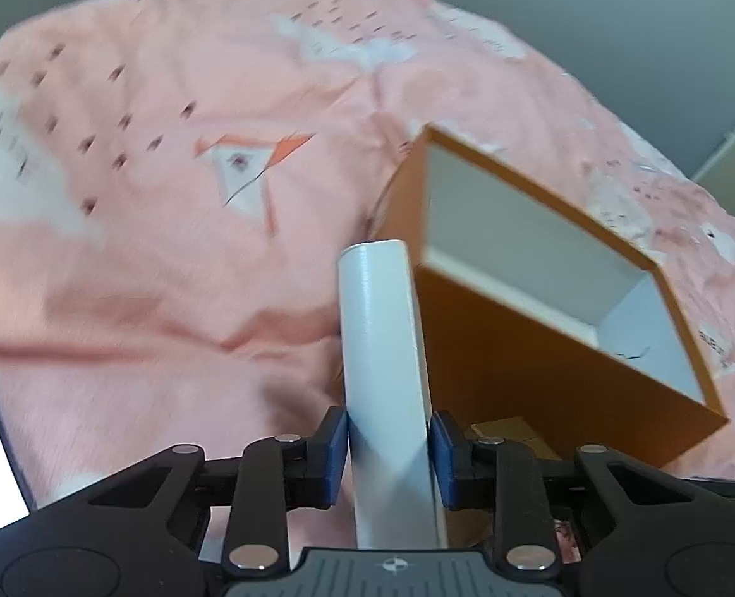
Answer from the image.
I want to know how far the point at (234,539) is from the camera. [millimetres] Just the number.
64
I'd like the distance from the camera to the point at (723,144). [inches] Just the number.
66.3
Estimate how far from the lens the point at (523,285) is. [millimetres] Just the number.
501
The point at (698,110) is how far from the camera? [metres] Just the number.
1.658
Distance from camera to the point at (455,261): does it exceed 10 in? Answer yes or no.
Yes
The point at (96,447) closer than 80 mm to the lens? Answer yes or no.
No
